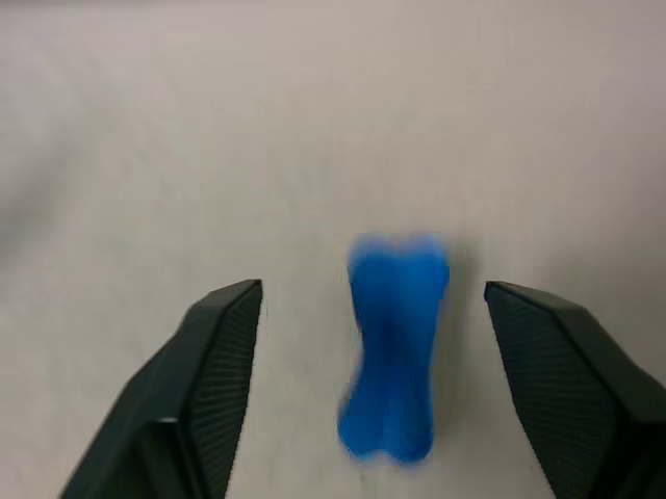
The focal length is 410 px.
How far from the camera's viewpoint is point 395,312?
13.1cm

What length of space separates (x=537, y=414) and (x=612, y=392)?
21 millimetres

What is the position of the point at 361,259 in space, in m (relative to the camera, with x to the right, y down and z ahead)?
(0.011, 0.003, 0.133)

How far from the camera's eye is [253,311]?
9.2 centimetres

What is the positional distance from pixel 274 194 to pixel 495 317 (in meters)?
0.114

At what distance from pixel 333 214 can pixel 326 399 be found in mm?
75

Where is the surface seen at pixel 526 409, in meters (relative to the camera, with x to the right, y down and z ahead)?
(0.040, 0.032, 0.082)

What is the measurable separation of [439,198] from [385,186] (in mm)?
23

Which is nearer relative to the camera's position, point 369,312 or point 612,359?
point 612,359

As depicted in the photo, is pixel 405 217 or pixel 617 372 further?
pixel 405 217

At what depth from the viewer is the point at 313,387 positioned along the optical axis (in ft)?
0.462

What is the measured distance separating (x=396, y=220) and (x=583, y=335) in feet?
0.341

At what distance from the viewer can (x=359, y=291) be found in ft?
0.437

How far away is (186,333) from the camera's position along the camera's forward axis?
7.0 centimetres

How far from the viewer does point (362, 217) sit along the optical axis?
172 millimetres

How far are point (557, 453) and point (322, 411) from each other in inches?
3.19

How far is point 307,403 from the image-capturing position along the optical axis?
13.9 cm

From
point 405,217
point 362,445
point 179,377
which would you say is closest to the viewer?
point 179,377

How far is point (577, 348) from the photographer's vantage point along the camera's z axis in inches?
2.62

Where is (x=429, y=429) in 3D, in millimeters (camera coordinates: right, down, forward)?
(30, 54, 122)

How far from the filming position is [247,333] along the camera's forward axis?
87 mm

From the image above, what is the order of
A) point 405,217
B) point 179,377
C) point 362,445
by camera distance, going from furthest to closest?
1. point 405,217
2. point 362,445
3. point 179,377
